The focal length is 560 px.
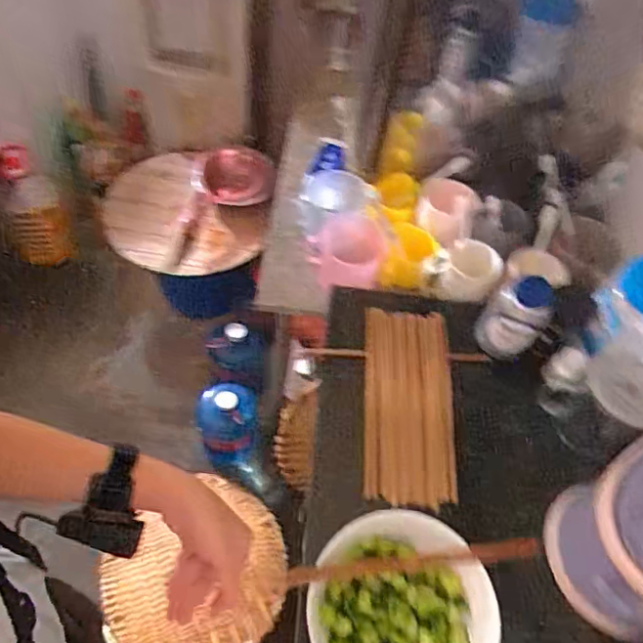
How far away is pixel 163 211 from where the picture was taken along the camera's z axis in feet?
4.603

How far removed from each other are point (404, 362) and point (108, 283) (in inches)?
45.91

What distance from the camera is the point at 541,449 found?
720 mm

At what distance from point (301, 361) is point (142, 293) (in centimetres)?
62.7

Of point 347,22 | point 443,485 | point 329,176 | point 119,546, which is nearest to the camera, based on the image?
point 119,546

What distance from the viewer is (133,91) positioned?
153.2 cm

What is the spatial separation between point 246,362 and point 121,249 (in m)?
0.397

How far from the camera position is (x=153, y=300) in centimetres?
166.0

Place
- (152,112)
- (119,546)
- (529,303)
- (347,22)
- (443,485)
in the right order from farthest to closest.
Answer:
1. (152,112)
2. (347,22)
3. (443,485)
4. (529,303)
5. (119,546)

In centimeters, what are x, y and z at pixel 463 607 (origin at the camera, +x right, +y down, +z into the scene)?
(13.8, 27.7, 54.1)

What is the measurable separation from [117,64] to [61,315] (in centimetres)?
73.3

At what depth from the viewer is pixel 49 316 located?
1681 mm

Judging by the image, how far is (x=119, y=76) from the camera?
59.69 inches

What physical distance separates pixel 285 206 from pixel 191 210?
50.0 centimetres

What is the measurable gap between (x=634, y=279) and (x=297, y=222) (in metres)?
0.495

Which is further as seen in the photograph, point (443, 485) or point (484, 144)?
point (484, 144)

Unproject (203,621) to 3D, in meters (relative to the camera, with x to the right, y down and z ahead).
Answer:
(-0.232, 0.590, 1.099)

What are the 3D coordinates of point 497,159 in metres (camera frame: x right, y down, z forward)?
(0.358, -0.328, 1.131)

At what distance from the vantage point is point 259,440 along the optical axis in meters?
1.323

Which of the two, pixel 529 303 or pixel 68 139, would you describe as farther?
pixel 68 139

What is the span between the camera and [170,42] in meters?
1.355

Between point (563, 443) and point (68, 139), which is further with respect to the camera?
point (68, 139)

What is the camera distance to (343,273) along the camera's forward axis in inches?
32.33
